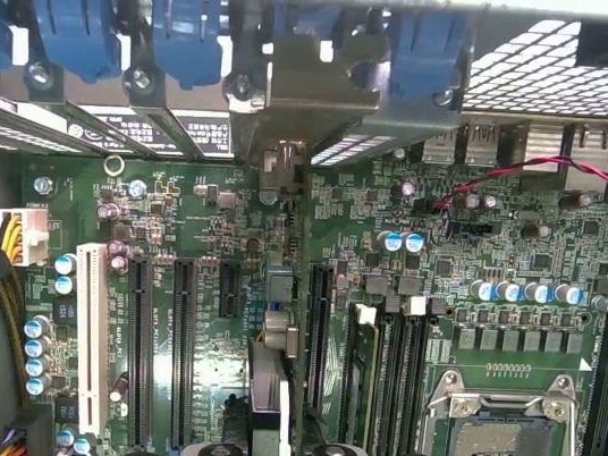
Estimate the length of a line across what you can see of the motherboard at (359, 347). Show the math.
Actual size ≈ 26.6 cm
Edges: (37, 346), (600, 348)
Size in pixels = sqrt((600 - 37)^2 + (348 - 346)^2) = 563 px
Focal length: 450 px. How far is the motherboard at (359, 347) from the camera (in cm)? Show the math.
Depth = focal length * actual size / size in pixels = 450 * 26.6 / 563 = 21.3 cm
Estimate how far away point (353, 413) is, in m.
0.212
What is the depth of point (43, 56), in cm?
8.6
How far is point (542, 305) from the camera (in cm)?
21.0
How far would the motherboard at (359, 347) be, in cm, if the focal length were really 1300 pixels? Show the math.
Depth = focal length * actual size / size in pixels = 1300 * 26.6 / 563 = 61.4 cm
